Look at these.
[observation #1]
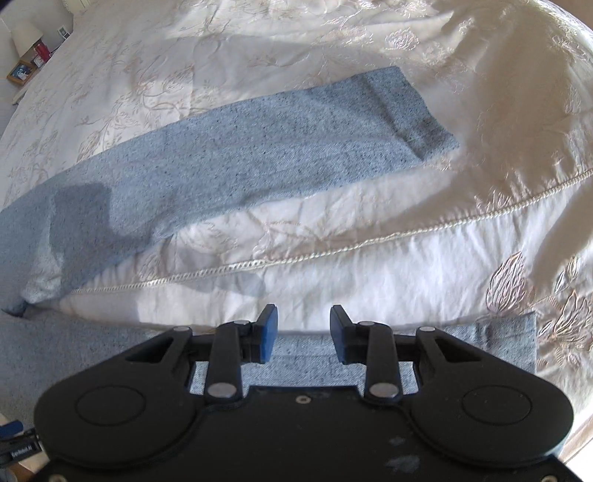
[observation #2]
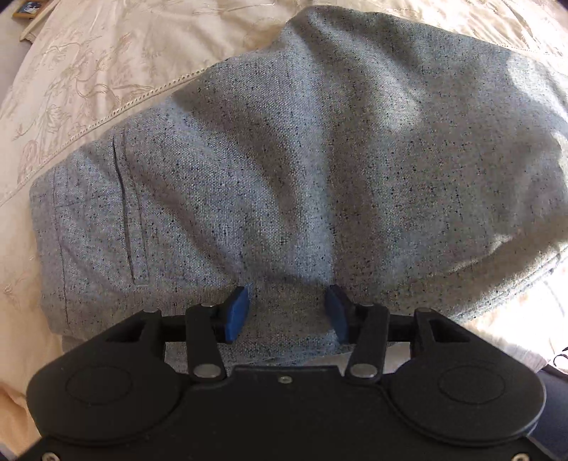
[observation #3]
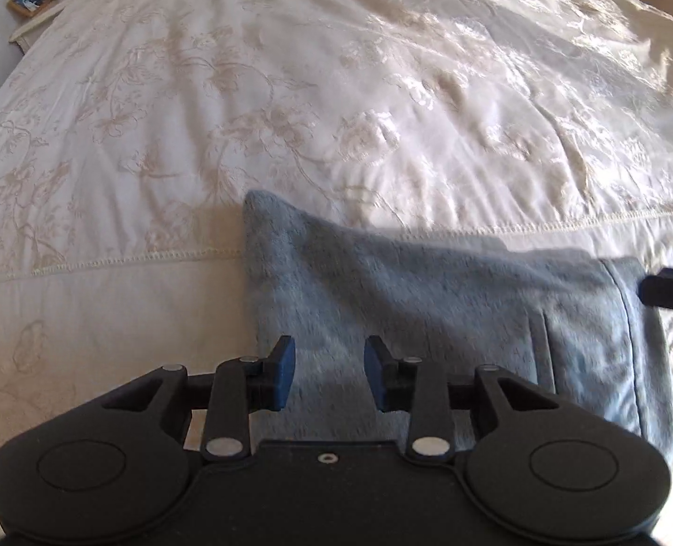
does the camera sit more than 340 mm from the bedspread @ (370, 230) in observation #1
No.
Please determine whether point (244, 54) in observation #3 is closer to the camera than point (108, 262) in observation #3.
No.
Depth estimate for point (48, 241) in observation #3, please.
Around 235 mm.
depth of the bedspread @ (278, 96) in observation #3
Roughly 289 mm.
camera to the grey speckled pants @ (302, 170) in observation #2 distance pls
The camera is 135 mm from the grey speckled pants @ (302, 170) in observation #2.
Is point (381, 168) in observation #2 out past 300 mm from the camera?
No.
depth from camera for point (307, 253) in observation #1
It's about 219 mm away.
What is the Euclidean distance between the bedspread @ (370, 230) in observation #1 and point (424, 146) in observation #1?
Around 108 mm.
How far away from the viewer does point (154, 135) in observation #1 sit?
Maybe 279 mm.
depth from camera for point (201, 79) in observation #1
Roughly 305 mm from the viewpoint.
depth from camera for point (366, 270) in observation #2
Looks like 135 mm.
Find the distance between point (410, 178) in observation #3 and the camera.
I'd estimate 255 mm.
